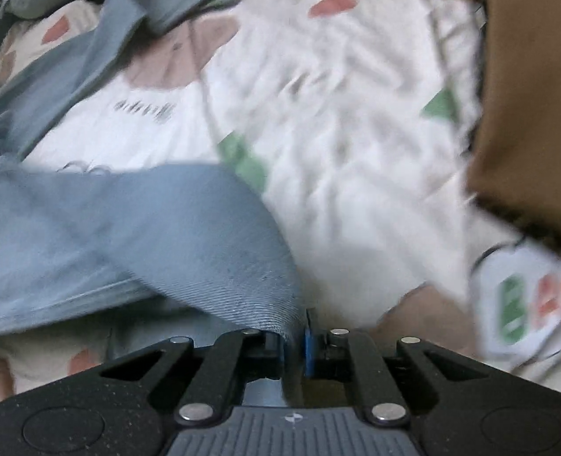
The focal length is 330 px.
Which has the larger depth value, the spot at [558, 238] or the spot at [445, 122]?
The spot at [445, 122].
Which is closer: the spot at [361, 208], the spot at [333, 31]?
The spot at [361, 208].
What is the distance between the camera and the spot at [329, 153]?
285 mm.
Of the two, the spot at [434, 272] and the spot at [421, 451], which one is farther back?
The spot at [434, 272].
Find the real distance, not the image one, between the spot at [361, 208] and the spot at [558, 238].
176 mm.
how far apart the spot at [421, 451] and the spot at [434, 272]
203 mm.
